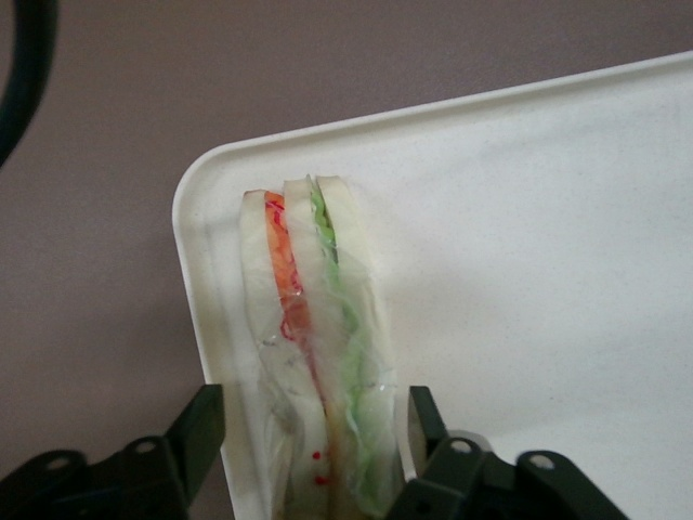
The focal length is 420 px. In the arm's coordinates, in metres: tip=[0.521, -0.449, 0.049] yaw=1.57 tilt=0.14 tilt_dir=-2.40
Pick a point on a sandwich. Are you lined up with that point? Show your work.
Sandwich: at (314, 358)
Going straight down, the gripper lands at: (318, 400)
Gap right in the image ≈ 0.002 m
Gap up in the image ≈ 0.023 m
Image right, in the arm's axes = (cos(yaw), sin(yaw)) = (cos(1.57), sin(1.57)) = (0.001, 1.000)
Image up, in the arm's axes = (-sin(yaw), cos(yaw)) = (-1.000, 0.001)
Move = gap right × image right + gap up × image up = 0.002 × (0.001, 1.000) + 0.023 × (-1.000, 0.001) = (-0.023, 0.002) m
Goal = tip + move = (0.521, -0.449) + (-0.023, 0.002) = (0.498, -0.447) m
Length of the move = √((-0.023)² + 0.002²) = 0.023 m
Lined up (within 0.02 m)? 0.023 ≥ 0.02, so no
